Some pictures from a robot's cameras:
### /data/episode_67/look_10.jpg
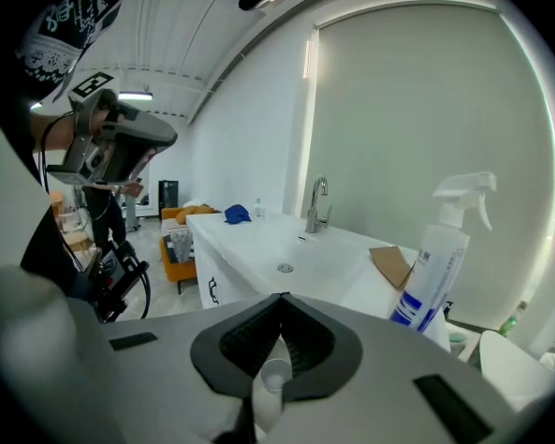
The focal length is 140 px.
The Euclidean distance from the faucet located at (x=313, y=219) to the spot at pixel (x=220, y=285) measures 48 cm.
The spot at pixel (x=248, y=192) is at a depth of 113 cm.
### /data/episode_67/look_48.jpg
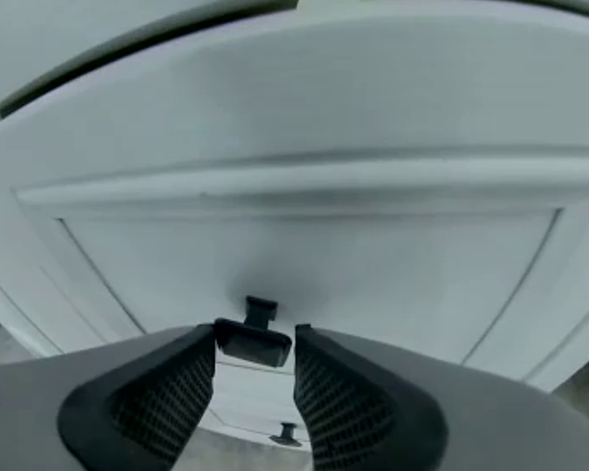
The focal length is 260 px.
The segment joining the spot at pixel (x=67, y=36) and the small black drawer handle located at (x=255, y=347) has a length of 13 cm.
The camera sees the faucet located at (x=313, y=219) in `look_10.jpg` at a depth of 62 cm.
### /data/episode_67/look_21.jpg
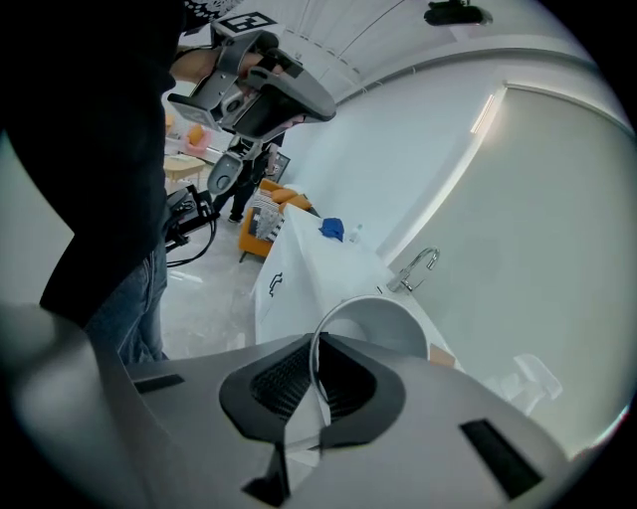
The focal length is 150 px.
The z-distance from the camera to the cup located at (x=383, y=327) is 12 cm.
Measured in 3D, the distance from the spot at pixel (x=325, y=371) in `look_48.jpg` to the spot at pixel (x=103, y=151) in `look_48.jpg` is 11 cm.
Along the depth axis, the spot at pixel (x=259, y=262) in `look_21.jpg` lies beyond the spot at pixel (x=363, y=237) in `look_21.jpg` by 54 cm.
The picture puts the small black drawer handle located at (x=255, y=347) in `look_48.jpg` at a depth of 11 cm.
